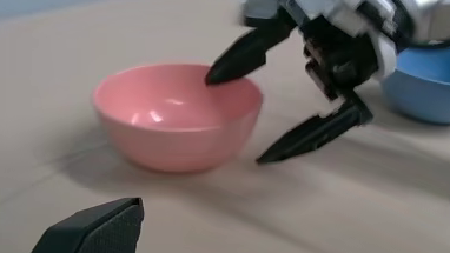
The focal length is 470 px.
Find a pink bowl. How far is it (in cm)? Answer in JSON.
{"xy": [178, 114], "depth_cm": 40.3}
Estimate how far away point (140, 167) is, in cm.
36.4
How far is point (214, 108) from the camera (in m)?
0.400
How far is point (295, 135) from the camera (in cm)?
32.3
